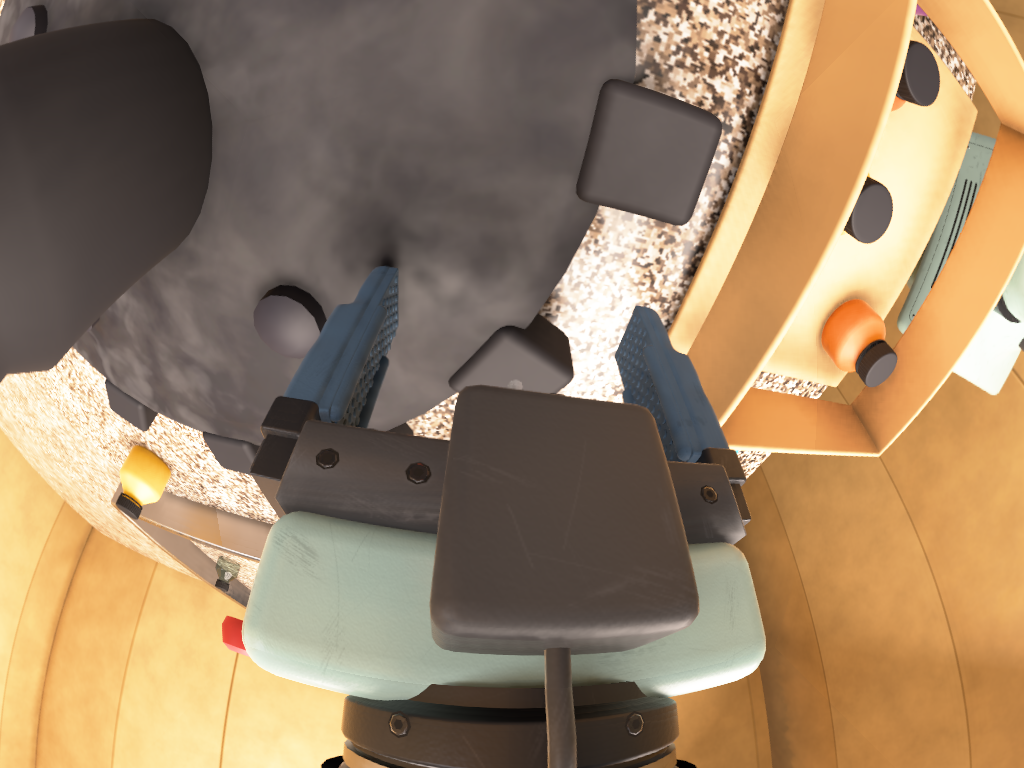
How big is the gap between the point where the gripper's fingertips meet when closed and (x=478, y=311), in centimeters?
1.6

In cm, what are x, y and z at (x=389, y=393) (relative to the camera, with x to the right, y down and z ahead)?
(-6.4, 0.5, 19.5)

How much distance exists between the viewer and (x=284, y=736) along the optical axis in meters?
0.67

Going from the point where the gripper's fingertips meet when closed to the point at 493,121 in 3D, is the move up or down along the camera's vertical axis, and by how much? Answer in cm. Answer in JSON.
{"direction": "up", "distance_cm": 5.8}

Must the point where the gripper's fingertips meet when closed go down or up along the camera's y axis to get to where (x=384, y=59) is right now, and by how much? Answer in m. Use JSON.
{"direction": "up", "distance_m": 0.076}

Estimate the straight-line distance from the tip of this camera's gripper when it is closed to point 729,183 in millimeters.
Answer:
131

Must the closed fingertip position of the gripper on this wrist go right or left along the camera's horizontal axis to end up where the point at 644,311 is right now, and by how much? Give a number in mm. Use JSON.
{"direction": "right", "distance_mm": 52}

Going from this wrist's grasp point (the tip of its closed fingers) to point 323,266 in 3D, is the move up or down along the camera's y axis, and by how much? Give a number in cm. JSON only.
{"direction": "up", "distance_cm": 2.0}

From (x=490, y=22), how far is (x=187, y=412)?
0.959 feet

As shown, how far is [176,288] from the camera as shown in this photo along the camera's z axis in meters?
0.14

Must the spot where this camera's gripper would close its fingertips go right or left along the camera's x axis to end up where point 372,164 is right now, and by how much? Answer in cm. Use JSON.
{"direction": "left", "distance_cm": 5.0}

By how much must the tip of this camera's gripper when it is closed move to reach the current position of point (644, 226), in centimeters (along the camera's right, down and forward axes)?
(6.6, -5.1, 2.3)

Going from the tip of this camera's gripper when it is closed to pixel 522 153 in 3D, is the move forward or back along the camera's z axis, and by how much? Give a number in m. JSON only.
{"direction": "back", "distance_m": 0.040}

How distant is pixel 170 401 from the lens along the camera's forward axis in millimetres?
204

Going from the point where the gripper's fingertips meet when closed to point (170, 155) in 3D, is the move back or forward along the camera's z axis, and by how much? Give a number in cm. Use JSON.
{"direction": "back", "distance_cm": 7.5}

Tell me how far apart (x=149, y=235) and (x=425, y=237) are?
11.0 centimetres

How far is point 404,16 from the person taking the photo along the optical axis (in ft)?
0.26

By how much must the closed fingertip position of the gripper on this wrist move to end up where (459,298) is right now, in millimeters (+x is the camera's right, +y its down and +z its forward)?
(-23, -6, 1)

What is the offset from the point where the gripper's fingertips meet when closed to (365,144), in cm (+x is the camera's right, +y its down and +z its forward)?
(-5.2, -5.4, -4.5)

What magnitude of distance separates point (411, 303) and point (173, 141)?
120mm
